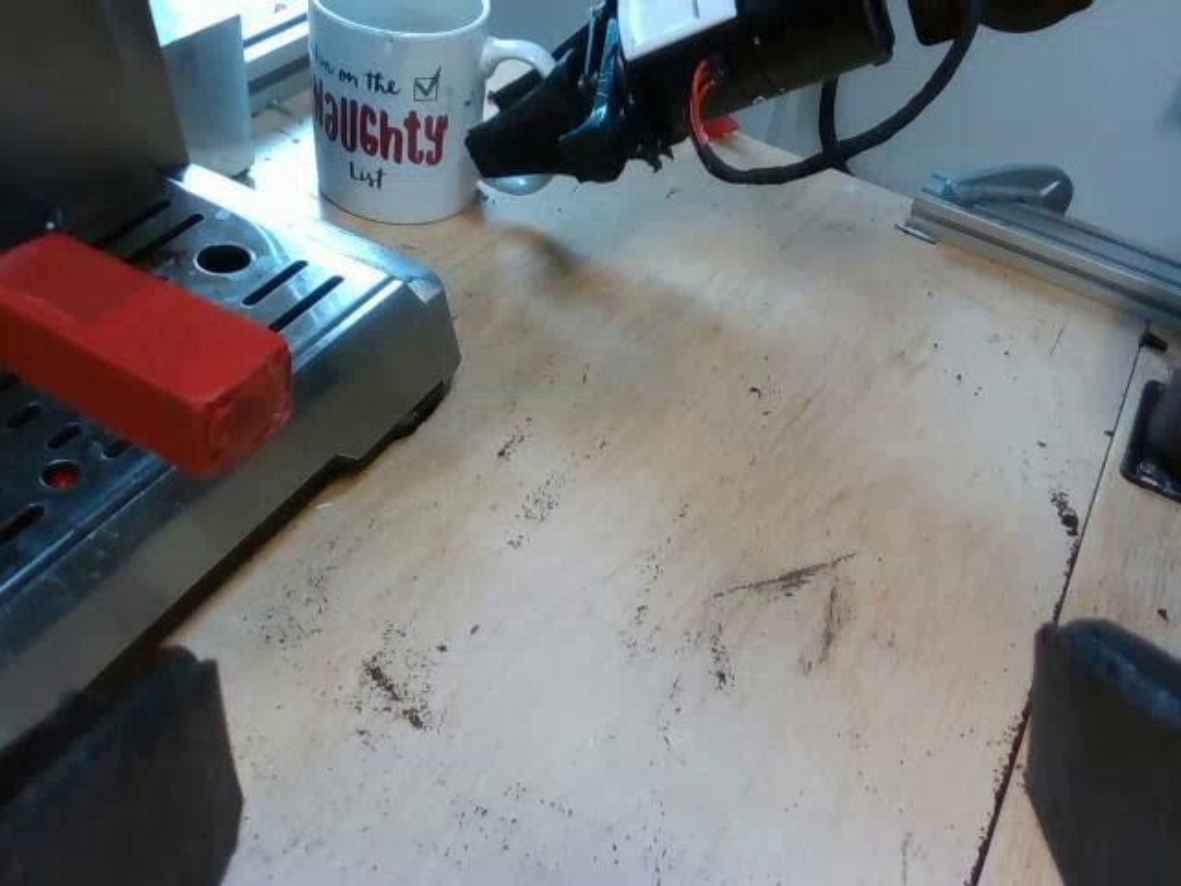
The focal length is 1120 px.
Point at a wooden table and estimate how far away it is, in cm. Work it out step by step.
Position in the image: (739, 480)
Endpoints: (292, 524), (1080, 524)
Size in the image = 1080 - 292 = 788 px
Real size ≈ 31.2 cm
Depth = focal length × real size / size in the image = 1120 × 31.2 / 788 = 44.3 cm
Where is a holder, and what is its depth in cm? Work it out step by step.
Position in the image: (148, 360)
Endpoints: (102, 427), (169, 283)
Size in the image = √((169 - 102)² + (427 - 283)²) = 159 px
Real size ≈ 2.5 cm
Depth = focal length × real size / size in the image = 1120 × 2.5 / 159 = 17.6 cm
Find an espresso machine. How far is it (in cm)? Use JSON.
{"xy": [314, 323], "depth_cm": 38.6}
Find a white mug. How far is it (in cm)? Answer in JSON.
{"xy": [393, 111], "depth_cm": 50.2}
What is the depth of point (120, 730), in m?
0.099
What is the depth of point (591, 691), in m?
0.366
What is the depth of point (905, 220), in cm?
62.5
